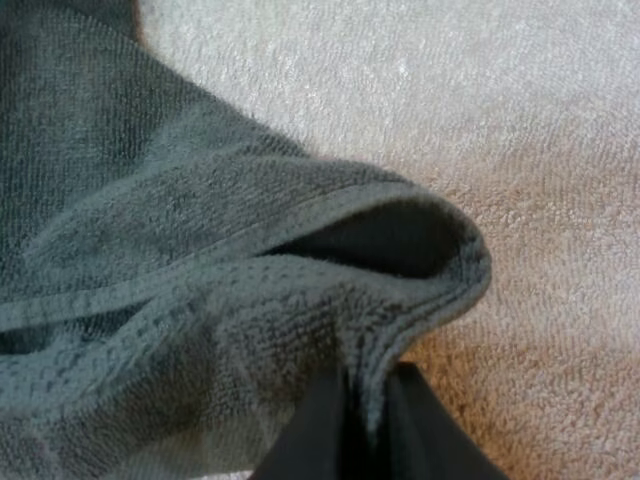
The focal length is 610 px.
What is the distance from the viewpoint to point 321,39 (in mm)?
252

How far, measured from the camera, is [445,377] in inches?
9.15

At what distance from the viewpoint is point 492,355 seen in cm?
23.3

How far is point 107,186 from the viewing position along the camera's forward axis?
0.186 meters

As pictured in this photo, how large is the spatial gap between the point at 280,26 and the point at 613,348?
18.3 cm

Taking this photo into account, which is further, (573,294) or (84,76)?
(573,294)

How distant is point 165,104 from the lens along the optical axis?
0.635ft

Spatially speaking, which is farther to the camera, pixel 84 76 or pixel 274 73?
pixel 274 73

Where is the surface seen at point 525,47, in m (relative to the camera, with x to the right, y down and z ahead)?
(0.080, -0.081, 0.247)

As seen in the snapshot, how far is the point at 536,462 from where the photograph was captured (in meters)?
0.227

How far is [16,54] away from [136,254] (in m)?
0.086

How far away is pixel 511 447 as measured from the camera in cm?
22.8

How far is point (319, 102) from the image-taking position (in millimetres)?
249

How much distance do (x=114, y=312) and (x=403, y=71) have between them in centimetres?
15.0

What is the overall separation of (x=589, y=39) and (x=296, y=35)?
118 millimetres

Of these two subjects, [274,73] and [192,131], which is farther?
[274,73]

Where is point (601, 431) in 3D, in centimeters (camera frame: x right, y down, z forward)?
(10.2, 6.8, 22.8)

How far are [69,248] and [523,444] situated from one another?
0.565 ft

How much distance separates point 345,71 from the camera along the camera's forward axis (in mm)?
250

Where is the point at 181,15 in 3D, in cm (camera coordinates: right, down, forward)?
(-6.1, -9.8, 25.7)

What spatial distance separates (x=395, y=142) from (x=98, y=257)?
12.5 cm
